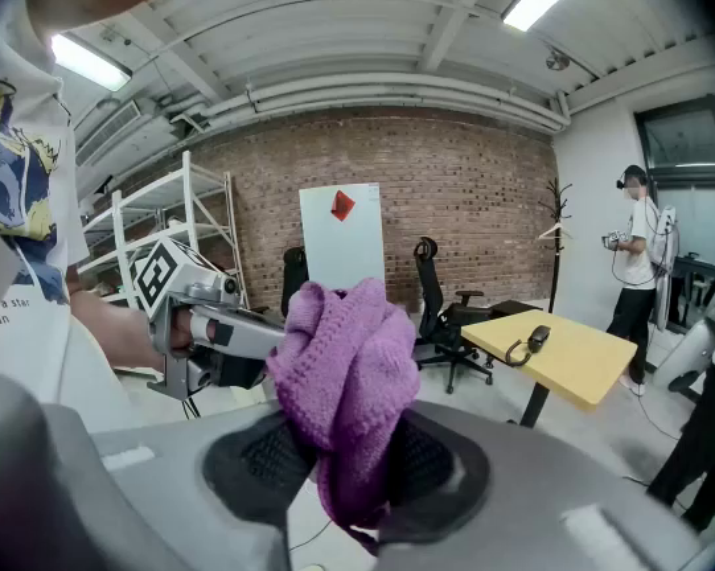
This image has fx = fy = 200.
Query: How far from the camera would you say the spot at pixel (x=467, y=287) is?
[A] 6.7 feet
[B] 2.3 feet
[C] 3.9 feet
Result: A
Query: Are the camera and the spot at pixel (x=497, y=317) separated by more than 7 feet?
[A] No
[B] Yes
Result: A
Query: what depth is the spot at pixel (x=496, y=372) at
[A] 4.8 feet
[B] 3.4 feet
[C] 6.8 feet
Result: A
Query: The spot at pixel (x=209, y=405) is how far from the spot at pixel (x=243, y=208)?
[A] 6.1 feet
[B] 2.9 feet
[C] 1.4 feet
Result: A
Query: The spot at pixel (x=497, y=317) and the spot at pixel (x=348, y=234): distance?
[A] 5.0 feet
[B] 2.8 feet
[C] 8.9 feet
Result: A
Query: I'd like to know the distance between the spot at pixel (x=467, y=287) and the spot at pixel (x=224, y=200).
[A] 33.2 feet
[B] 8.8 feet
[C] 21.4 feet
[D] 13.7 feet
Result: B
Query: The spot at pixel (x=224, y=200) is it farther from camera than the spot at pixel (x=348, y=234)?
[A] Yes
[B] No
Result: A
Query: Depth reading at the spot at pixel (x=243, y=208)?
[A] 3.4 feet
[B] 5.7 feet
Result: B
